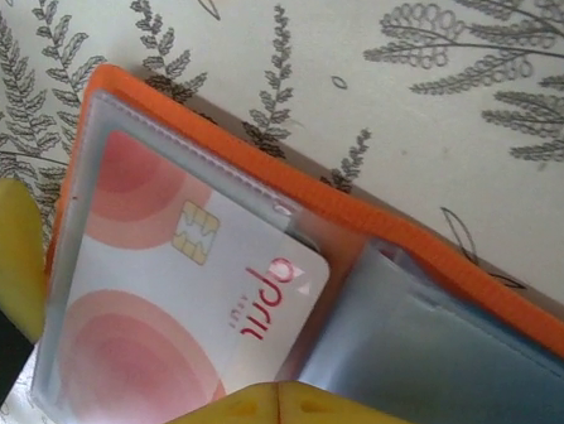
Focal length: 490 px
Depth estimate for the card holder at x=245, y=174, please. Give it in inches. Answer: 3.7
Say the depth of the spot at x=217, y=126. Give it in inches. Answer: 3.9
What's the 3D distance the card holder at x=245, y=174 to the spot at x=475, y=256 (inches)? Answer: 1.7
How far does the camera sit from the spot at x=475, y=256 (inches)? Answer: 3.3
